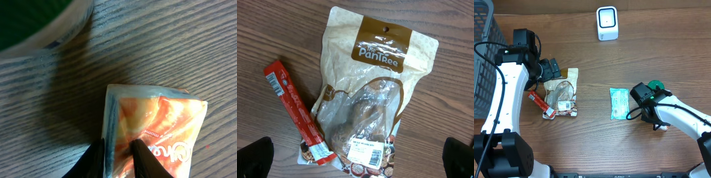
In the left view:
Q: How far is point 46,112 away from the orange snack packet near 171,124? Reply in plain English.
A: The distance is about 7.0 cm.
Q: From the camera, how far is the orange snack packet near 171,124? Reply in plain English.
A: It's about 8.7 cm away.
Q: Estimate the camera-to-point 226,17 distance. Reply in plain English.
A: It's about 10.3 cm away.
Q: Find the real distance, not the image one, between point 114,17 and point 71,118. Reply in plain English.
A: Just about 6.3 cm.
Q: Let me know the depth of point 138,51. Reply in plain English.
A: Around 9.5 cm.
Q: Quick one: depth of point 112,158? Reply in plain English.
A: I'd say 8.1 cm.
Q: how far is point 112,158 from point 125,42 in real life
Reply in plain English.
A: Around 6.3 cm, point to point.
